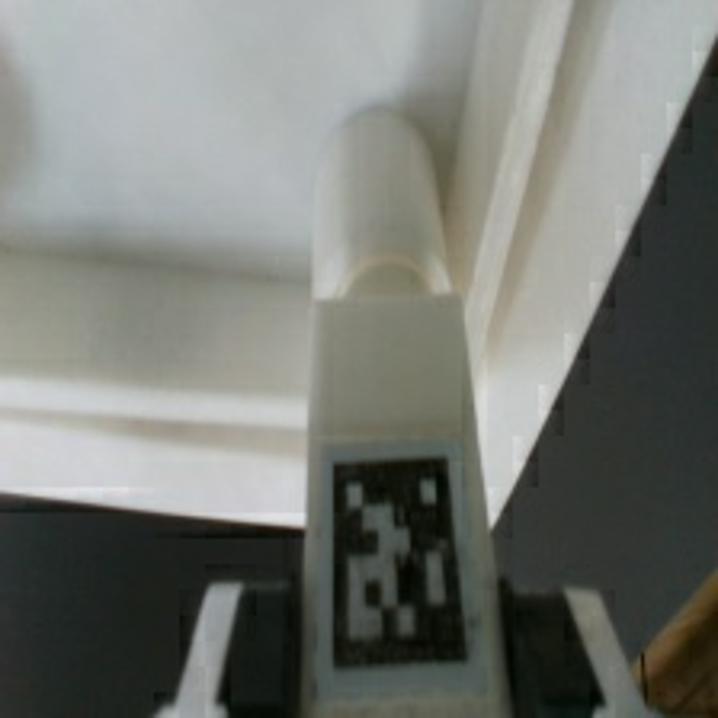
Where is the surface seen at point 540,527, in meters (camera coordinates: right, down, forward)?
(0.076, 0.042, 0.219)

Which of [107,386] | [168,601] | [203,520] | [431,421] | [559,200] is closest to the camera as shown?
[431,421]

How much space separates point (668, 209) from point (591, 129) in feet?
0.210

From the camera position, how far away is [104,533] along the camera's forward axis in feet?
0.675

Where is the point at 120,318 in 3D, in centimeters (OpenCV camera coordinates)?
(-6.4, -0.5, 13.4)

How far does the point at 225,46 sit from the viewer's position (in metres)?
0.117

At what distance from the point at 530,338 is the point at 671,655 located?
1683 millimetres

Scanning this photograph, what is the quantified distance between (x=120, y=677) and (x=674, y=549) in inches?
10.87

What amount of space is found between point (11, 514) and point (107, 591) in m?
0.045

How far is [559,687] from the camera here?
65mm

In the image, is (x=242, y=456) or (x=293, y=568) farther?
(x=293, y=568)

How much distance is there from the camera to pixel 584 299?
0.118m

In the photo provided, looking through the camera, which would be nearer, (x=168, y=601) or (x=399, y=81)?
(x=399, y=81)

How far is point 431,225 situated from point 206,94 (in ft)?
0.185

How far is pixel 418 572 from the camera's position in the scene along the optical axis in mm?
72

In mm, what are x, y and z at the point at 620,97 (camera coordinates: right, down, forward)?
(48, -27, 96)

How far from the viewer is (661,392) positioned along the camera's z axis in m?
0.182

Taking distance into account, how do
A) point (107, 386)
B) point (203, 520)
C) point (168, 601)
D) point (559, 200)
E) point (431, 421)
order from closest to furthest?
point (431, 421) < point (559, 200) < point (107, 386) < point (203, 520) < point (168, 601)

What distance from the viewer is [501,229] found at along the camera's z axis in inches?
4.35

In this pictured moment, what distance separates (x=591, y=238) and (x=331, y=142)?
0.062 m

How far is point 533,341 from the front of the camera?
12.4 centimetres

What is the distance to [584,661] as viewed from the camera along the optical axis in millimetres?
67

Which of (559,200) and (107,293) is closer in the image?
(559,200)
